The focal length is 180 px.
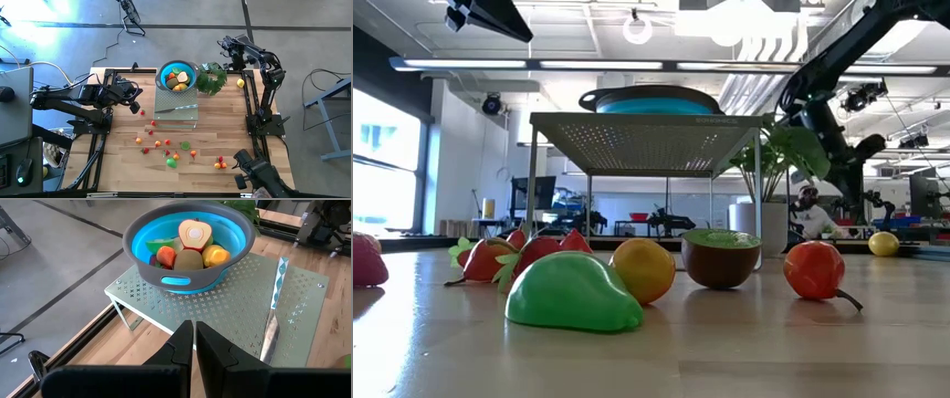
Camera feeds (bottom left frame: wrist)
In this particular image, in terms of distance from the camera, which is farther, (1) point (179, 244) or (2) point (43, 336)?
(2) point (43, 336)

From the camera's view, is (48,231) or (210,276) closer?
(210,276)

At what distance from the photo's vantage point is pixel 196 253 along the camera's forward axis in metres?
0.284

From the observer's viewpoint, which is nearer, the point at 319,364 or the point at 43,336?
the point at 319,364

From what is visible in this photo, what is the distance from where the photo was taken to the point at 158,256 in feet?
0.934

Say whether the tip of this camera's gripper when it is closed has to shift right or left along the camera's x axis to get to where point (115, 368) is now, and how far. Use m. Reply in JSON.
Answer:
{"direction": "left", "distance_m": 0.022}

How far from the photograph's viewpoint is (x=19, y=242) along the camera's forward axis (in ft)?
7.905

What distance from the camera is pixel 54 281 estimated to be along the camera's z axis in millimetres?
1862

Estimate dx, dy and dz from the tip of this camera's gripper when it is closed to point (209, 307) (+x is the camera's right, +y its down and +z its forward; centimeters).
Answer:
(4.1, -0.9, 16.7)

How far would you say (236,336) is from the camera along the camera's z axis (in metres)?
0.242

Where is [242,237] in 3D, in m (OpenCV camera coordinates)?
(0.103, -0.099, 0.276)

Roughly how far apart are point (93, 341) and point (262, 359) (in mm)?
370

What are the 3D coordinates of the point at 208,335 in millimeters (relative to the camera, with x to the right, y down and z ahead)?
(15, 16, 84)

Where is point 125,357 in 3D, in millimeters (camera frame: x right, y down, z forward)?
(-114, 126, 396)

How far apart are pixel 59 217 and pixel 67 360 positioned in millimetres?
3247

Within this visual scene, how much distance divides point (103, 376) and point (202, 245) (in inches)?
11.06

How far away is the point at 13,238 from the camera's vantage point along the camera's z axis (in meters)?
2.491

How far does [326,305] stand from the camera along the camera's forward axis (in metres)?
0.435

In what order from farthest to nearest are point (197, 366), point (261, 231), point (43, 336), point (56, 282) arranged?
point (56, 282) > point (43, 336) > point (261, 231) > point (197, 366)

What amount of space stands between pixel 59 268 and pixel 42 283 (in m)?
0.251

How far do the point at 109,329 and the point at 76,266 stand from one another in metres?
1.891

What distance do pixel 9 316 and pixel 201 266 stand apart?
2.069m

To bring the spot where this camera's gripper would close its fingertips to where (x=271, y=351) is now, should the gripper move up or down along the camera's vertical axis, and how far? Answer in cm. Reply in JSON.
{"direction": "down", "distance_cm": 4.6}

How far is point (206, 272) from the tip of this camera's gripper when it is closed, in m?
0.115

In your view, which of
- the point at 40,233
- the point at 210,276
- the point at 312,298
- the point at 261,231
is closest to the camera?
the point at 210,276

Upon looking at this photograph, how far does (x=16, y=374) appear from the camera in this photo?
1.253m

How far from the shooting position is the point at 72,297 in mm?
1697
